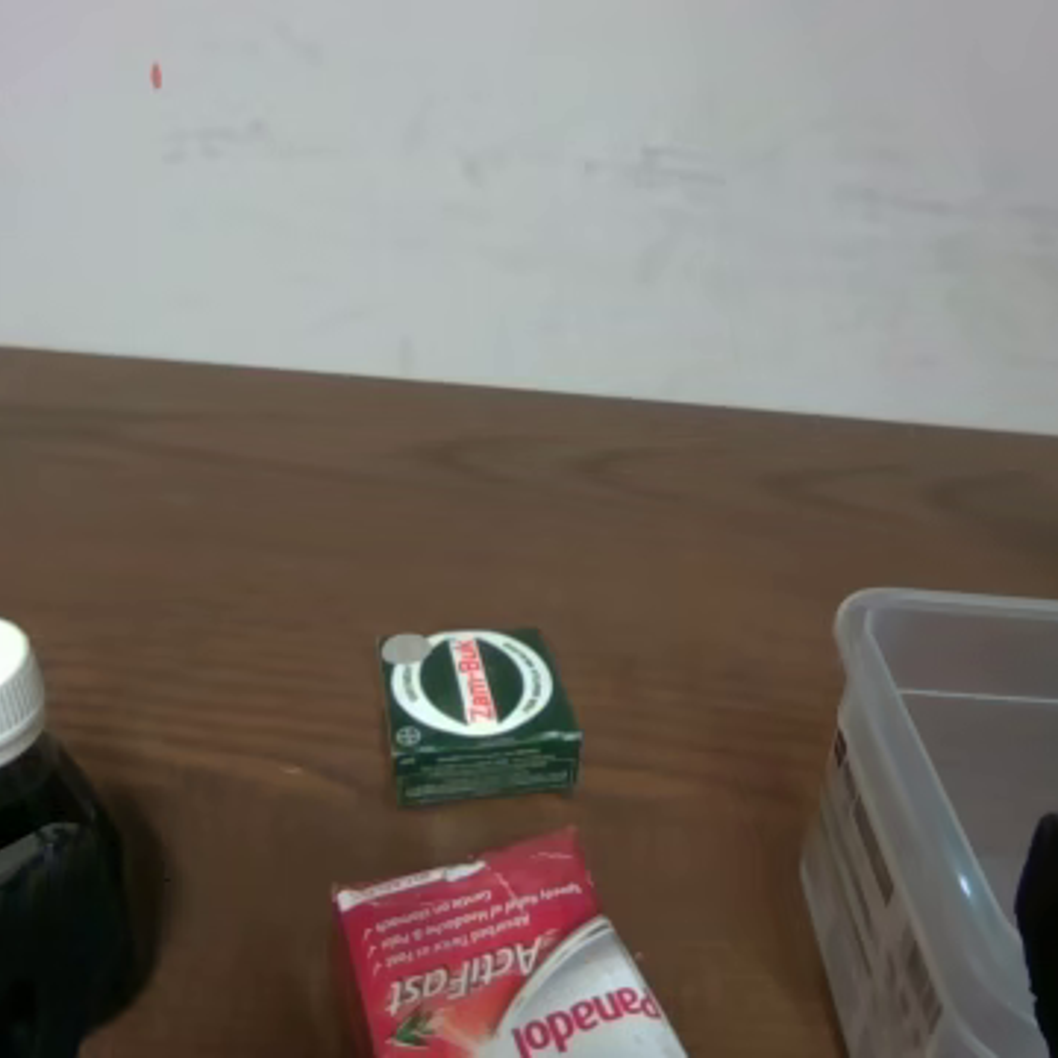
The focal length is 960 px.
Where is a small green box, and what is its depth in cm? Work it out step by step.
Pixel: (483, 721)
Edges: (388, 723), (569, 702)
Apparent size = √((569 - 388)² + (723 - 702)²) = 182 px
Actual size ≈ 6.3 cm
Depth = focal length · actual size / apparent size = 960 · 6.3 / 182 = 33.2 cm
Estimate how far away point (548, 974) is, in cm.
23.4
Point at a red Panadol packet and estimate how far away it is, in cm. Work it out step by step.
Pixel: (495, 974)
Edges: (362, 1009), (618, 943)
Apparent size = √((618 - 362)² + (1009 - 943)²) = 264 px
Actual size ≈ 6.5 cm
Depth = focal length · actual size / apparent size = 960 · 6.5 / 264 = 23.6 cm
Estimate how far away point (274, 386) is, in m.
0.59
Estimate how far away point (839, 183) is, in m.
0.55
